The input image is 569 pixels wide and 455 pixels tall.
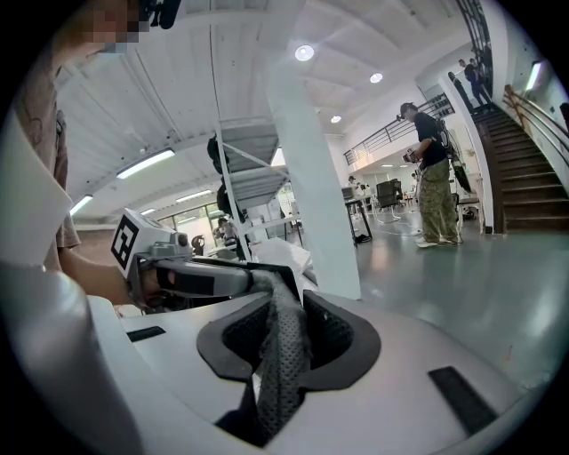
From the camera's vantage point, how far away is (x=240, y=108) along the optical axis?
1585 millimetres

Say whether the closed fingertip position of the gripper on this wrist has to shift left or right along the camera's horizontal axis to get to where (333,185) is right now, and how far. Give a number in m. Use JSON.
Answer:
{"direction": "right", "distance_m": 0.284}

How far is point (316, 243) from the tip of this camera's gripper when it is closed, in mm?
740

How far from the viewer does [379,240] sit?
1.903 metres

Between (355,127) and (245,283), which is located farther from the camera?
(355,127)

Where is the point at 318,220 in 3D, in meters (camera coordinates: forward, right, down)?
(0.796, 0.173, -0.037)

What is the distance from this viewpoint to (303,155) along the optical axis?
2.497 feet

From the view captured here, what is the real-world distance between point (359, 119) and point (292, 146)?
22.858 feet

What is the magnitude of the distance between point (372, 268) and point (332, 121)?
21.244 feet

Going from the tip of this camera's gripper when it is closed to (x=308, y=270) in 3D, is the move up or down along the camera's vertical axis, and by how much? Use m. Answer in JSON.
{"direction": "down", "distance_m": 0.501}

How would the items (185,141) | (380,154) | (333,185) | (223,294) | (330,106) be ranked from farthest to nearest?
(380,154) > (330,106) > (185,141) > (333,185) > (223,294)

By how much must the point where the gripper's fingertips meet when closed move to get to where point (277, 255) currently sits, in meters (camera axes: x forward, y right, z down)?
(1.405, -0.134, 0.276)

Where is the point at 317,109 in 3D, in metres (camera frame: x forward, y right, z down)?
(4.002, 1.033, -4.387)

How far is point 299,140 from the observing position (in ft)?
2.470

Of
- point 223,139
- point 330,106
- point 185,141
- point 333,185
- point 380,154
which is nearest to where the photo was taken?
point 333,185

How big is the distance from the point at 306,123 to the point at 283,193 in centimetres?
562.6

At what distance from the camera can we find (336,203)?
813 millimetres

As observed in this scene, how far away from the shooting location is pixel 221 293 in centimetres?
11.1

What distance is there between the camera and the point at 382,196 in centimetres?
271.2

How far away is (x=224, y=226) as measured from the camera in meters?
3.207

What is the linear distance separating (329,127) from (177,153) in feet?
20.937

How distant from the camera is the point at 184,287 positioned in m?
0.108

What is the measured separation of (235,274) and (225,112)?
2.476 m

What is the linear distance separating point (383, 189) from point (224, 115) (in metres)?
3.486

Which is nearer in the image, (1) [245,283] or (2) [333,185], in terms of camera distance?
(1) [245,283]

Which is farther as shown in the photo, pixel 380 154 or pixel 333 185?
pixel 380 154

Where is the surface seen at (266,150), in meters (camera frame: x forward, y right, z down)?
(1.399, -0.274, -0.876)
